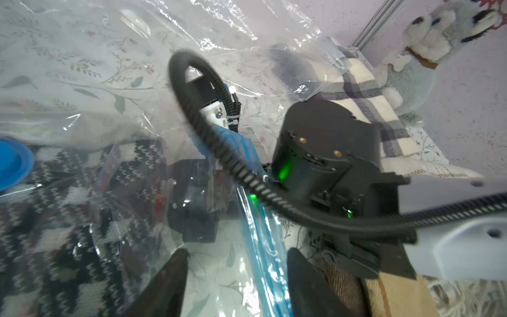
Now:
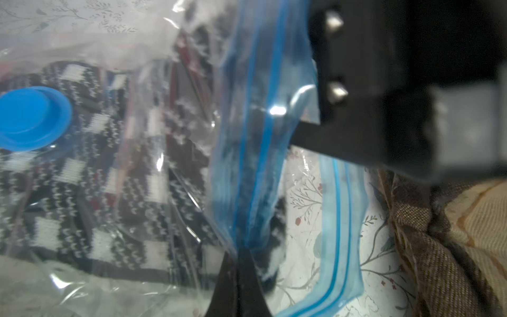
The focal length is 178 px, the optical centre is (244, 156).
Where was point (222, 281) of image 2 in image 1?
on the gripper
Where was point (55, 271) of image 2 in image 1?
out of view
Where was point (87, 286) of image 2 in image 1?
out of view
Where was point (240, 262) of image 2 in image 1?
on the gripper
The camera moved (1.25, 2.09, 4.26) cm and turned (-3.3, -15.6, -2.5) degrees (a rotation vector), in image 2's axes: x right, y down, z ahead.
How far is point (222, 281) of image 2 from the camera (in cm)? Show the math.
Match in image 1: it moves with the camera, so can't triangulate
Estimated depth ~ 7.0 cm
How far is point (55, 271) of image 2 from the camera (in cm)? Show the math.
Match in image 1: out of view, so can't triangulate
Estimated depth ~ 14.2 cm
